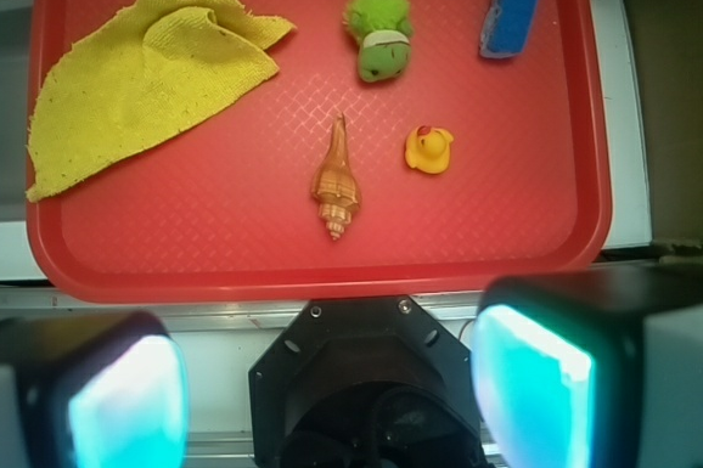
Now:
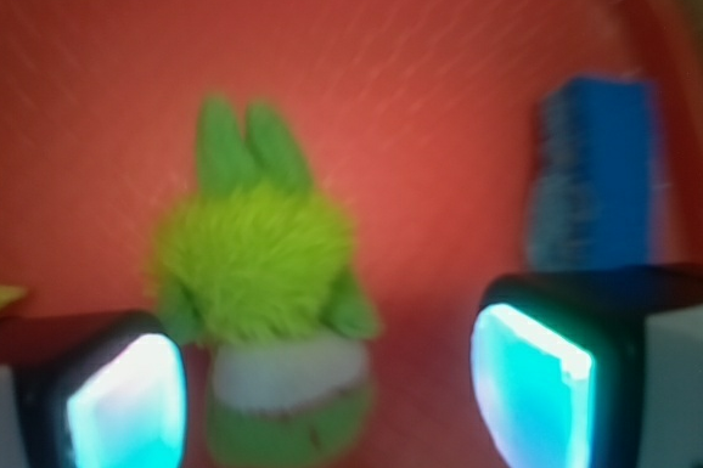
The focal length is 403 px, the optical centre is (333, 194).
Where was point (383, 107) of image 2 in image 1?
out of view
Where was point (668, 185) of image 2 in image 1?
[562, 23]
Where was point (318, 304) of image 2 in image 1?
[396, 19]
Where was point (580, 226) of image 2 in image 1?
[497, 20]
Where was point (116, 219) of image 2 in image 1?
[324, 12]
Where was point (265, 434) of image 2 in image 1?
[379, 50]
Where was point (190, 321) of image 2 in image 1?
[360, 22]
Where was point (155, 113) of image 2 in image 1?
out of view
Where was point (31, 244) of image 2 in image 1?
[295, 19]
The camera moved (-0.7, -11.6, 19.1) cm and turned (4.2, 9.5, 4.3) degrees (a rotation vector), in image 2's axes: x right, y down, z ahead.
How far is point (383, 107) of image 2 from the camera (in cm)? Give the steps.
Match in image 1: out of view, so can't triangulate
Depth ≈ 12.1 cm
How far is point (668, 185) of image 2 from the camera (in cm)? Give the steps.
Match in image 1: (562, 23)
Lens distortion: too large to triangulate
Depth ≈ 13.6 cm
